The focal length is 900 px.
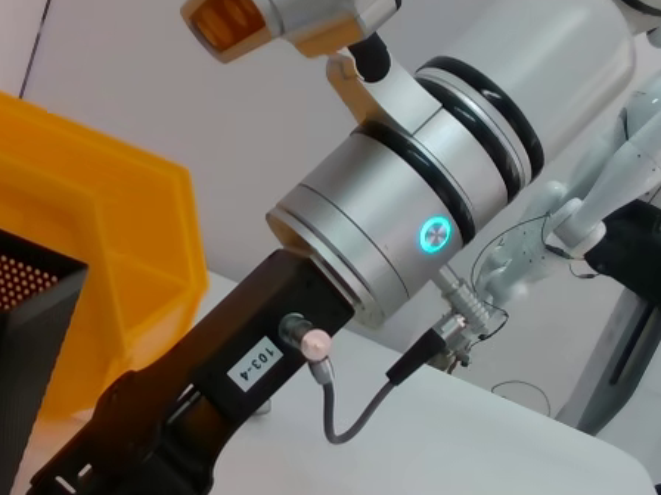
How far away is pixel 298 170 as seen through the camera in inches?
30.93

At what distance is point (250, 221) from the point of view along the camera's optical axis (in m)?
0.799

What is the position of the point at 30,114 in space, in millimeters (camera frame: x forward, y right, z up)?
(507, -168, 74)

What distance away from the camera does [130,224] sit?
509 millimetres

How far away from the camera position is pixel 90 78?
31.05 inches

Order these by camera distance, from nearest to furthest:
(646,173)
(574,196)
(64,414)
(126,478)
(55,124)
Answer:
(126,478), (64,414), (55,124), (646,173), (574,196)

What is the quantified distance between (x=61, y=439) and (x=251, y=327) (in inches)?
6.59

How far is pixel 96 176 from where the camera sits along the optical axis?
506 mm

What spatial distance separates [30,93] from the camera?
0.797 meters

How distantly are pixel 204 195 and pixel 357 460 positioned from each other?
0.355m

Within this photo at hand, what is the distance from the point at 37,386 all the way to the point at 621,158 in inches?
65.31

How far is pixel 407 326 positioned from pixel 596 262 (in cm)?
123.6

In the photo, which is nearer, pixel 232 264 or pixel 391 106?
pixel 391 106

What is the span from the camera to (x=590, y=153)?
6.931 feet

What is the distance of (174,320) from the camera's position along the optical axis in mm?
481

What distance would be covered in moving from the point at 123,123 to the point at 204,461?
55.6cm

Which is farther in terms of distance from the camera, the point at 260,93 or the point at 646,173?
the point at 646,173

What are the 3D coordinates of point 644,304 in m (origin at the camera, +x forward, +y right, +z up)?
(1.981, 0.685, -0.125)

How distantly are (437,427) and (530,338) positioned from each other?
1.767 metres

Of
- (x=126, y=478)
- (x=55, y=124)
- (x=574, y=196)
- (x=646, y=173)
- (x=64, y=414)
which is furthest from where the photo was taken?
(x=574, y=196)

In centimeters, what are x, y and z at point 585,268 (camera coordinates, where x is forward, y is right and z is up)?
(220.9, 62.1, -5.3)

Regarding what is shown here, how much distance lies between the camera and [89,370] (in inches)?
15.66
